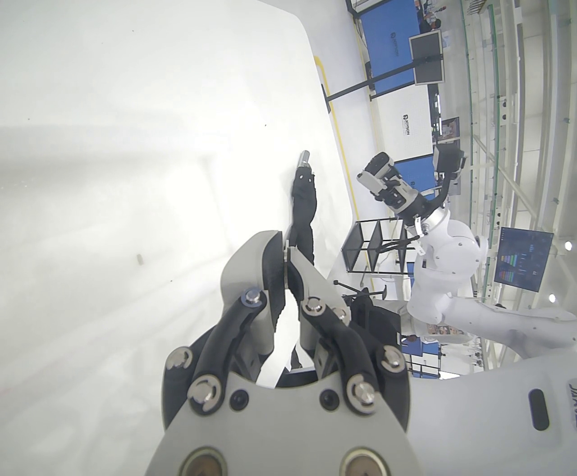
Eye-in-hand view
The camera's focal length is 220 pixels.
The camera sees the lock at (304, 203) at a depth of 444mm.
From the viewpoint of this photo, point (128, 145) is 199mm away.
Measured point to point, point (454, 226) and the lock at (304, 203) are 290mm apart.
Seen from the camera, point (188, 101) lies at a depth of 258mm.
